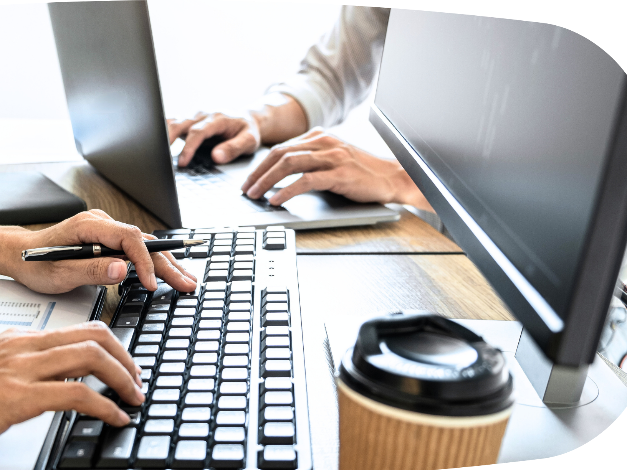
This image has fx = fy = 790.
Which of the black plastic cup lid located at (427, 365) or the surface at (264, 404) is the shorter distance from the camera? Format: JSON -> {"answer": "black plastic cup lid located at (427, 365)"}
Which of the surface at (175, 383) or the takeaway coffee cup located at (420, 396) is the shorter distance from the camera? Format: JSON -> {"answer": "takeaway coffee cup located at (420, 396)"}
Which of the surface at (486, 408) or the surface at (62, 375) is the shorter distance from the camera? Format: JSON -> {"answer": "surface at (486, 408)"}
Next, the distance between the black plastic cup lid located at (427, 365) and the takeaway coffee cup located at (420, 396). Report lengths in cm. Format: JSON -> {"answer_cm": 1.8}
